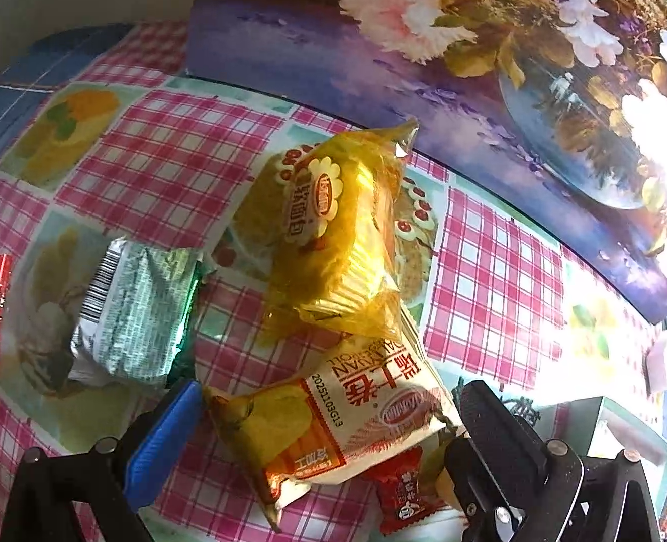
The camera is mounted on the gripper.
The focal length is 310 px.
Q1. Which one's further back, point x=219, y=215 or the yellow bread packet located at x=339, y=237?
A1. Point x=219, y=215 is further.

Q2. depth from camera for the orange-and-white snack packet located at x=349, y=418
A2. Close to 0.101 metres.

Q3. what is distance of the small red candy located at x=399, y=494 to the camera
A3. It's roughly 0.110 metres from the lens.

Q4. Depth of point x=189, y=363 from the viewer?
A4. Approximately 0.114 metres.

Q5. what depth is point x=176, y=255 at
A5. I'd estimate 0.120 metres.

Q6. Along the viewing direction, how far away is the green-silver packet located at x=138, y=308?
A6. Depth: 0.106 metres.

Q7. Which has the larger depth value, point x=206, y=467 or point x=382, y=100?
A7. Point x=382, y=100, I'd say.

